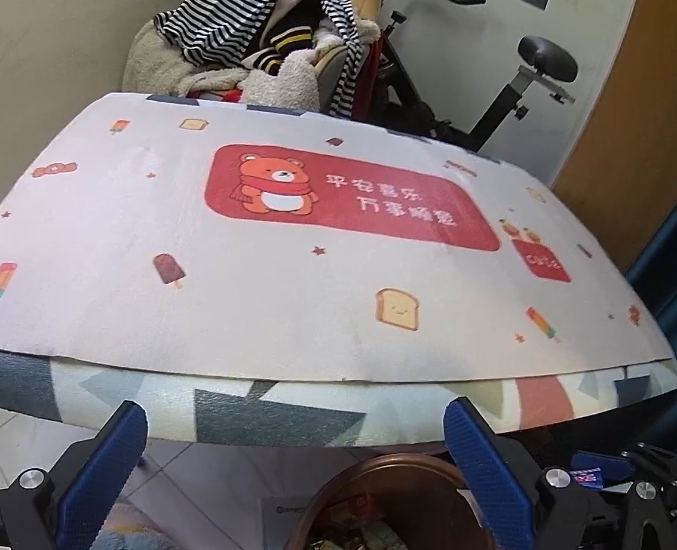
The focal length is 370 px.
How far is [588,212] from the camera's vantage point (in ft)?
2.407

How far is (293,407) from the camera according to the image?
9.30 inches

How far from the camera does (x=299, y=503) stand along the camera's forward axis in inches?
21.74

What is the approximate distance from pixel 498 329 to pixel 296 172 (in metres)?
0.301

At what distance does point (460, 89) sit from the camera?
1275 millimetres

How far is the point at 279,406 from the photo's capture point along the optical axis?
234 mm

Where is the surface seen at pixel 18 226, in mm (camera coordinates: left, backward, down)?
(320, -265, -57)

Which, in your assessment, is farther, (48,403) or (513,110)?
(513,110)

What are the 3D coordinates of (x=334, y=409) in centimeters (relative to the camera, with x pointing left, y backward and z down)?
(0.2, -24.3, 9.3)

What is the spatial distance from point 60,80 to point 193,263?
91.5 centimetres

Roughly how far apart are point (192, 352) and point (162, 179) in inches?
9.14

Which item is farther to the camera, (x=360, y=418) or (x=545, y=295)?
(x=545, y=295)

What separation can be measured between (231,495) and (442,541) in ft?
1.283

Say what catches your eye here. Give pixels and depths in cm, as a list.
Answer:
- white mat [176,234]: 31.8 cm
- exercise bike [501,110]: 101.3 cm
- bench [296,270]: 32.5 cm

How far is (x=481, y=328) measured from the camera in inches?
13.28

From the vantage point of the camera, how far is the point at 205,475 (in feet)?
1.923

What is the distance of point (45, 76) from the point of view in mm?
643
